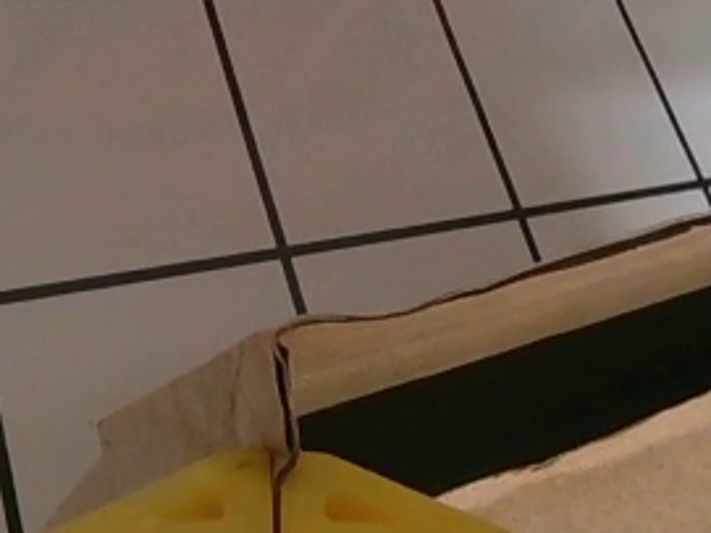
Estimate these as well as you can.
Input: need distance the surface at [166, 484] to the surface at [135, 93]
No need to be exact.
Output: 0.26 m
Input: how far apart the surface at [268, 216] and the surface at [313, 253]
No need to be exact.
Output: 0.02 m
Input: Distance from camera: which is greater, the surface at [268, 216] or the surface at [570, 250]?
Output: the surface at [570, 250]
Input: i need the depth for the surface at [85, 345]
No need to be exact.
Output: 0.29 m
